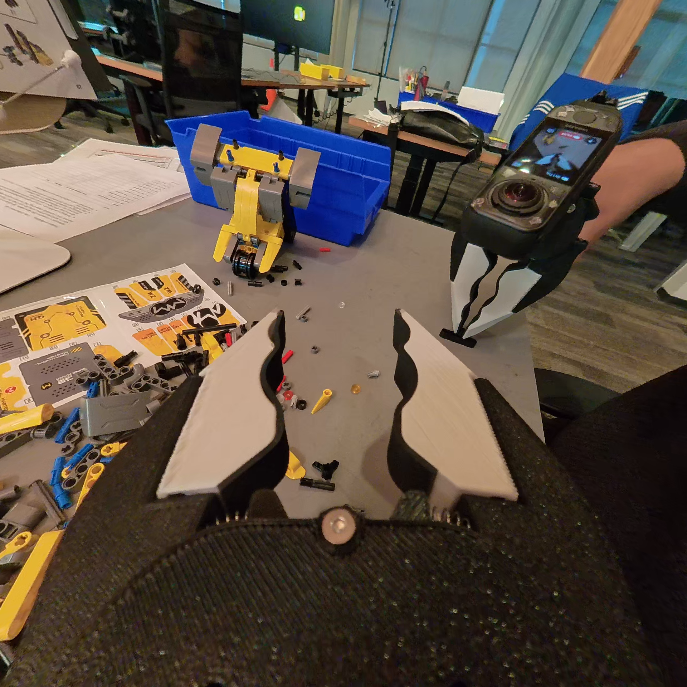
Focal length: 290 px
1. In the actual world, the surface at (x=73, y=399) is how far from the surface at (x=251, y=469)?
They're about 22.1 cm apart.
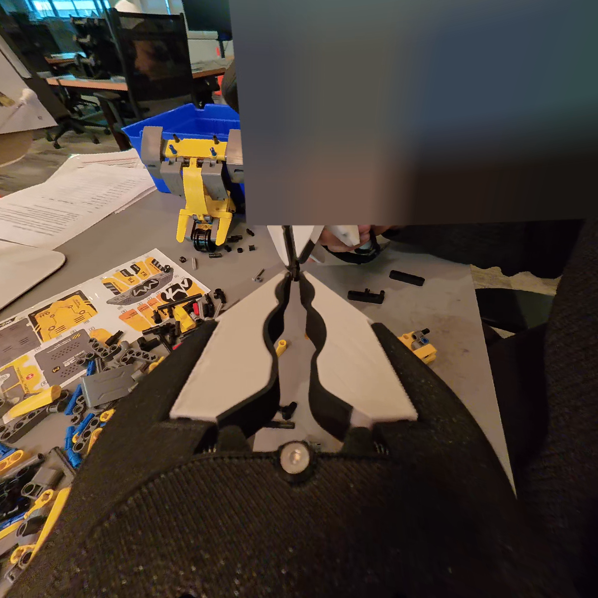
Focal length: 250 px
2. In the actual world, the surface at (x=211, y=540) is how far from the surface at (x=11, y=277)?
They're about 42.7 cm apart.
